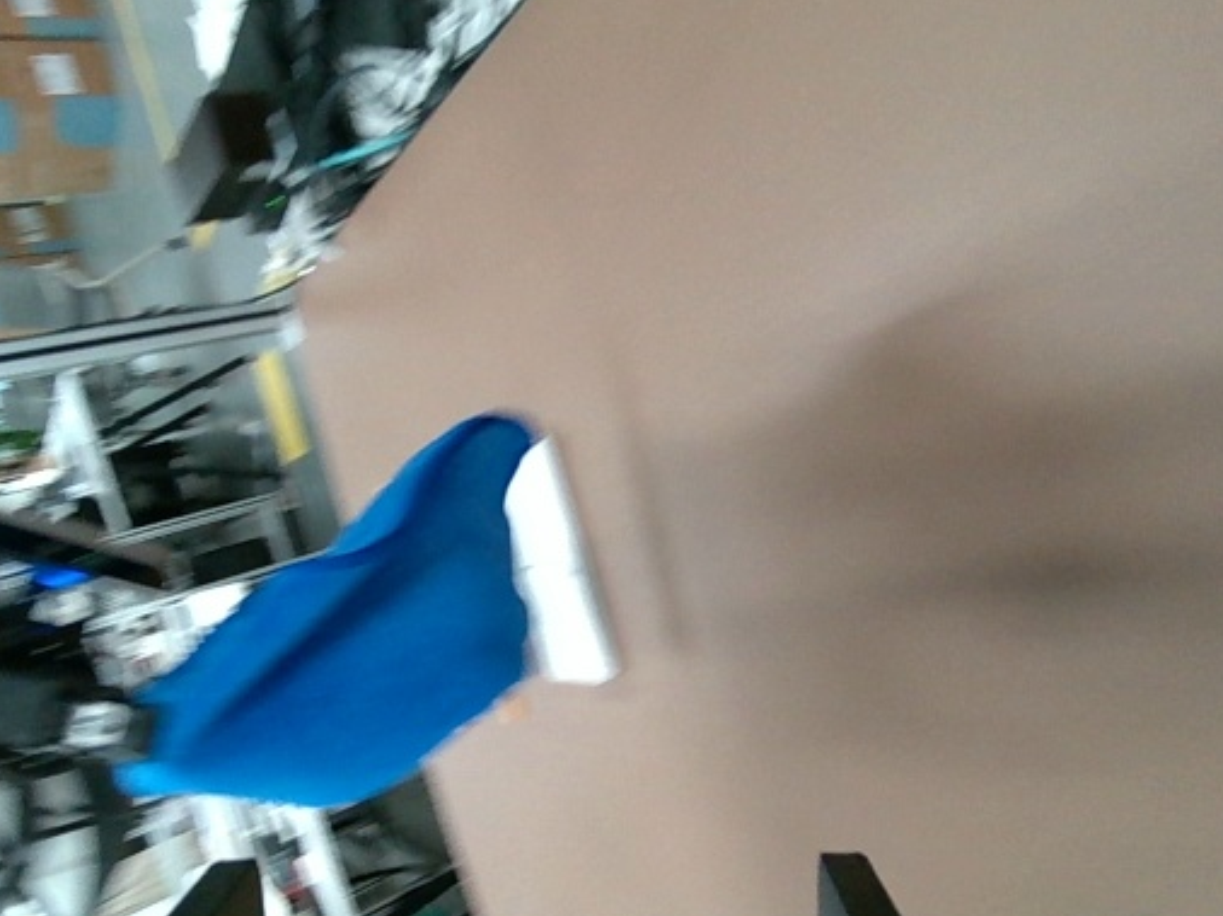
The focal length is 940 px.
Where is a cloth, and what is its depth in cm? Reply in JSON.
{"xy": [368, 648], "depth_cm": 43.0}
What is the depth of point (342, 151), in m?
0.96
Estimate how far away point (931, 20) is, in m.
0.45
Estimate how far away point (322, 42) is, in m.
0.89
